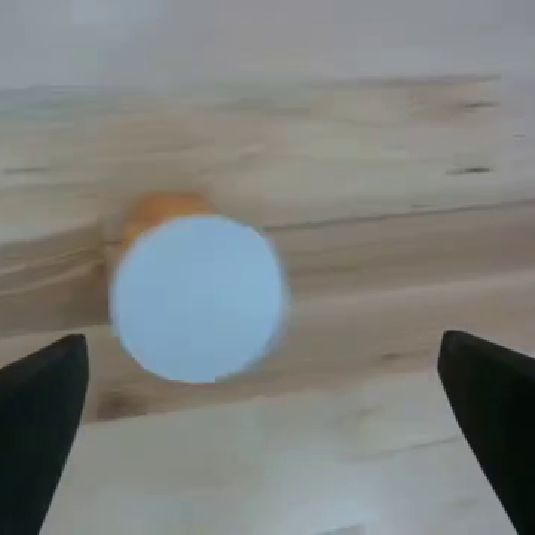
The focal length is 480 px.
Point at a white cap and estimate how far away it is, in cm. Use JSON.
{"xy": [201, 284], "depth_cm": 12.4}
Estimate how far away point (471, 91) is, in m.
0.196
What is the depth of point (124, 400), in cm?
20.5
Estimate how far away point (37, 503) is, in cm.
8.4
